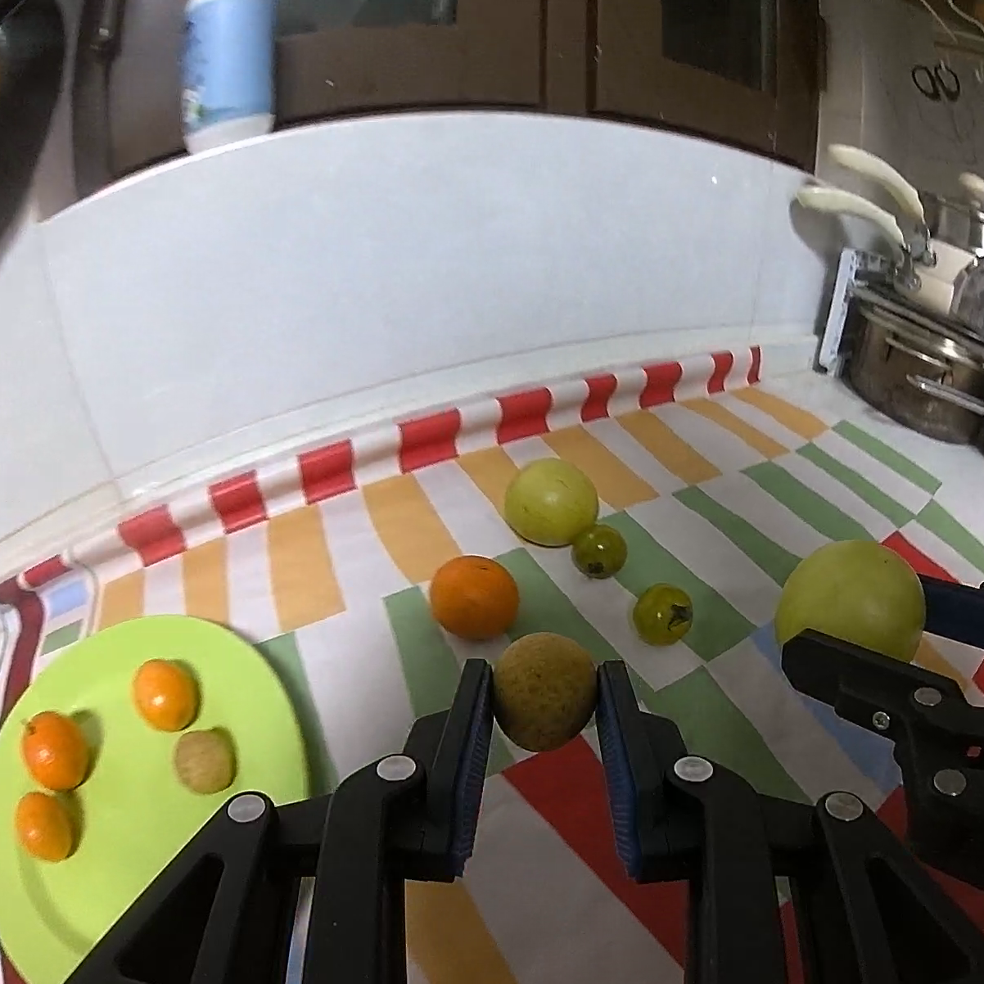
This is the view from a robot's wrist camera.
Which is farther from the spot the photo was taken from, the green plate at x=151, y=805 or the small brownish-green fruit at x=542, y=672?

The green plate.

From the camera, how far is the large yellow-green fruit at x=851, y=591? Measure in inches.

4.8 in.

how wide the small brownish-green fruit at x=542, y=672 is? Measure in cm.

2.3 cm.

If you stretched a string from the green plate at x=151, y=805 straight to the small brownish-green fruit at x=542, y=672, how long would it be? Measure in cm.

20.1 cm.

